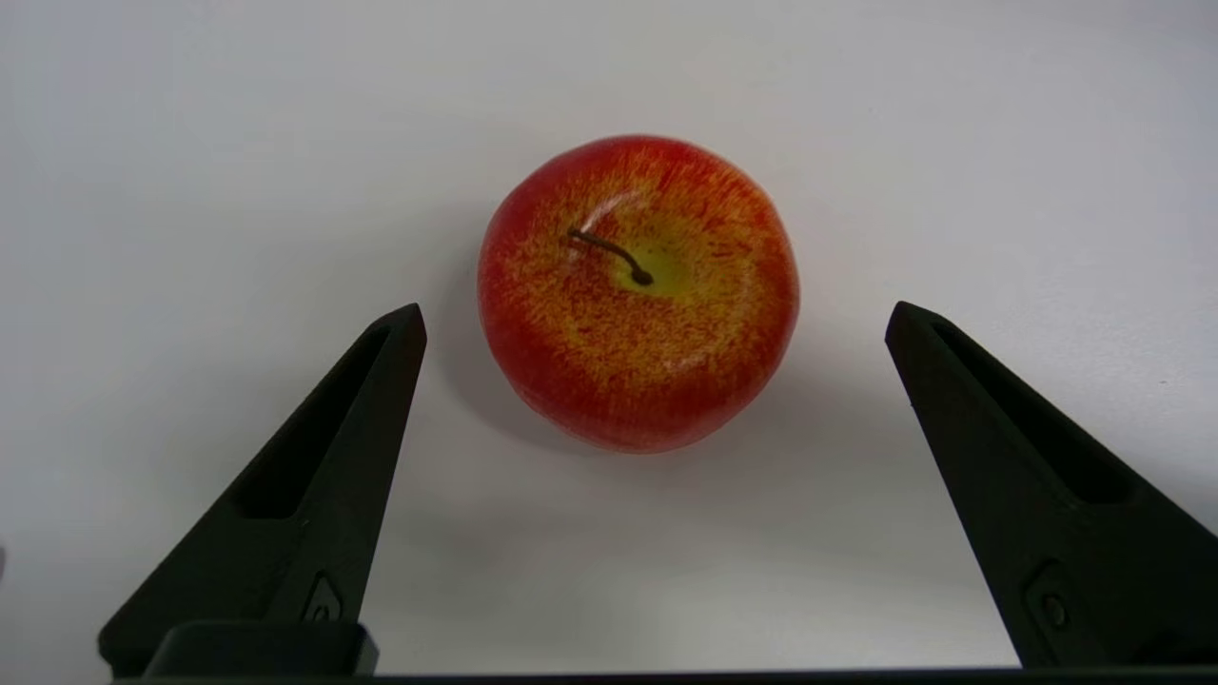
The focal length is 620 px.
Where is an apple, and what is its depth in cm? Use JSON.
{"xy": [640, 282], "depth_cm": 13.8}
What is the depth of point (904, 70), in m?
0.22
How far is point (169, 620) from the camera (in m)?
0.06
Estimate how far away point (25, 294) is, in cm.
23.0
